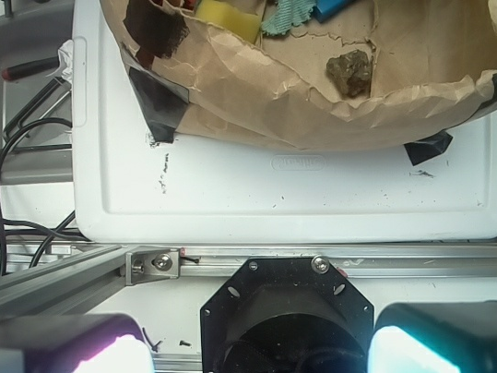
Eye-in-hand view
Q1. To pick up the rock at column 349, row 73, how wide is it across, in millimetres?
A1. 35 mm wide.

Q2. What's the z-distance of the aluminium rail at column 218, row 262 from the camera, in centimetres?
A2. Somewhere near 28.0 cm.

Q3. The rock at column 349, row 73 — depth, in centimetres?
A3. It's roughly 25.8 cm from the lens.

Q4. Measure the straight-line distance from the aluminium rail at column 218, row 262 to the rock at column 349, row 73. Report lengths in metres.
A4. Close to 0.203 m.

